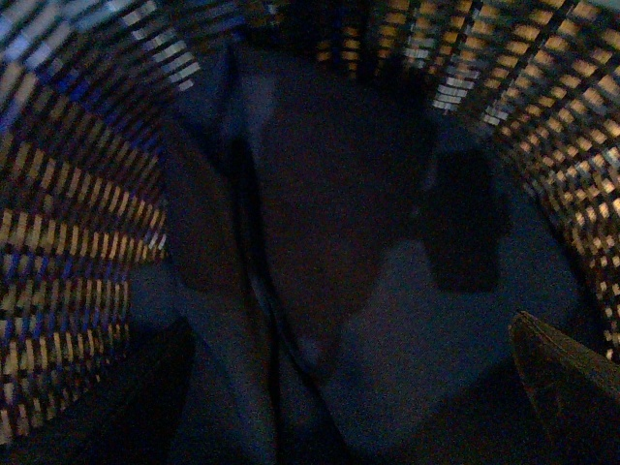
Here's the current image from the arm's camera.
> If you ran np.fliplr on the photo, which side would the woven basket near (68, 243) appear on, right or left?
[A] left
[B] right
[B] right
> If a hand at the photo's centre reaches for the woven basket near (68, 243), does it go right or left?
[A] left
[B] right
[A] left
